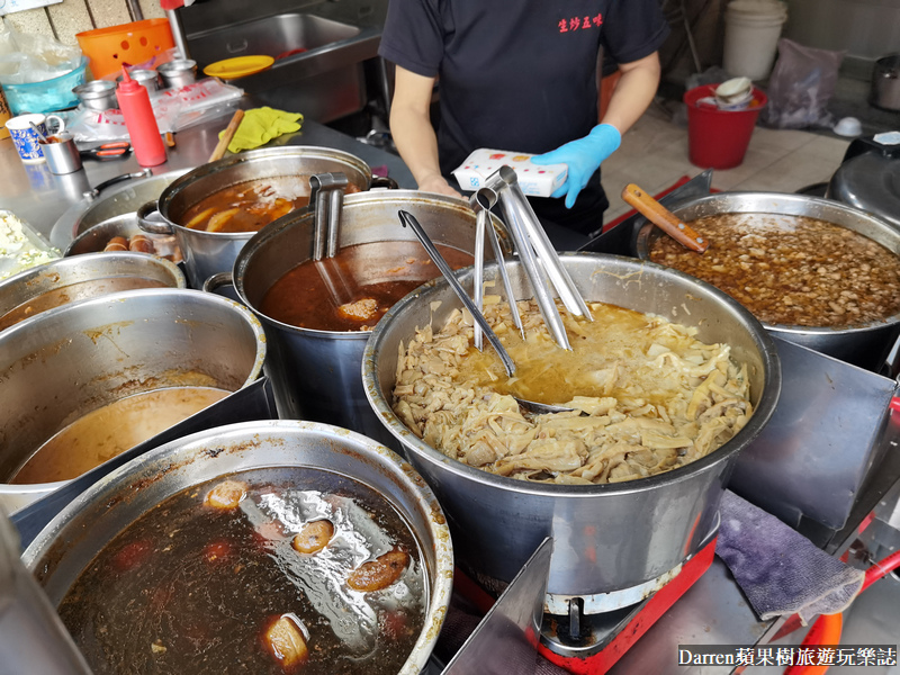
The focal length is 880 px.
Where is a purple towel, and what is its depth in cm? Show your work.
Location: (781, 565)
Endpoints: (719, 507), (844, 609)
Span in pixels = √((844 − 719)² + (609 − 507)²) = 161 px
Real span ≈ 17.2 cm
Distance = focal length × real span ÷ span in pixels = 880 × 17.2 ÷ 161 = 94.0 cm
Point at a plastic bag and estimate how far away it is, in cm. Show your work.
Location: (164, 111)
Endpoints: (68, 129), (243, 91)
Span in pixels = √((243 − 68)² + (129 − 91)²) = 179 px
Real span ≈ 40.2 cm
Distance = focal length × real span ÷ span in pixels = 880 × 40.2 ÷ 179 = 197.6 cm
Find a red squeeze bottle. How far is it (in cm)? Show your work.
Location: (140, 122)
Endpoints: (123, 65), (154, 165)
Span in pixels = √((154 − 123)² + (165 − 65)²) = 105 px
Real span ≈ 20.8 cm
Distance = focal length × real span ÷ span in pixels = 880 × 20.8 ÷ 105 = 174.3 cm
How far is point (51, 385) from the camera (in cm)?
104.0
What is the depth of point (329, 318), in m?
1.123
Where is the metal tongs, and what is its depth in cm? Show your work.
Location: (528, 253)
Endpoints: (489, 177), (570, 350)
Span in pixels = √((570 − 489)² + (350 − 177)²) = 191 px
Real span ≈ 21.7 cm
Distance = focal length × real span ÷ span in pixels = 880 × 21.7 ÷ 191 = 100.0 cm
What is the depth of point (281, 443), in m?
0.862
